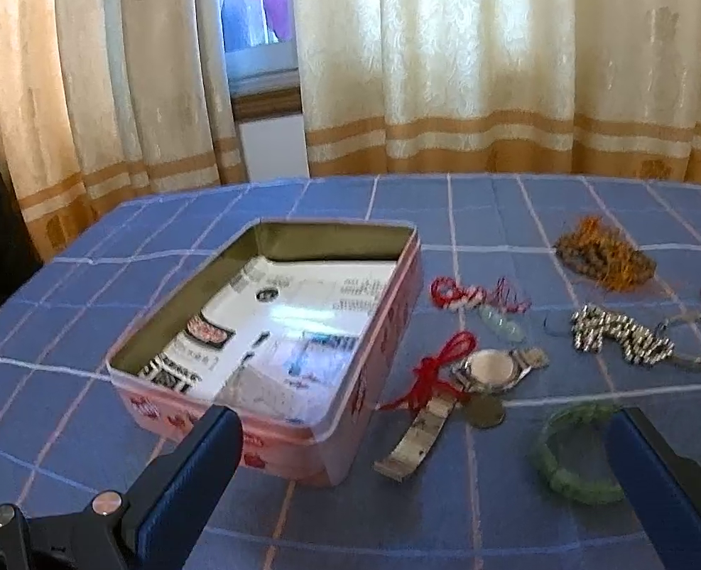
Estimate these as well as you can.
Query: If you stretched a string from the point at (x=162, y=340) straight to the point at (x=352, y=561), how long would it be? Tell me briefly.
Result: 19.6 cm
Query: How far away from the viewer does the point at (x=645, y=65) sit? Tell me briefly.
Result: I'd say 66.1 cm.
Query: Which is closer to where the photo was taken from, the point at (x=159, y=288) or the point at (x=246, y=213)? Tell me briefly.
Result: The point at (x=159, y=288) is closer to the camera.
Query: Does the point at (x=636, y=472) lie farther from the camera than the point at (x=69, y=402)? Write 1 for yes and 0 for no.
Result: 0
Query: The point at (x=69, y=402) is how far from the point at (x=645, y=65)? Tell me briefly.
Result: They're about 104.3 cm apart.
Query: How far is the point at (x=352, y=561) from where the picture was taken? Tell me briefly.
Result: Around 16.2 cm.
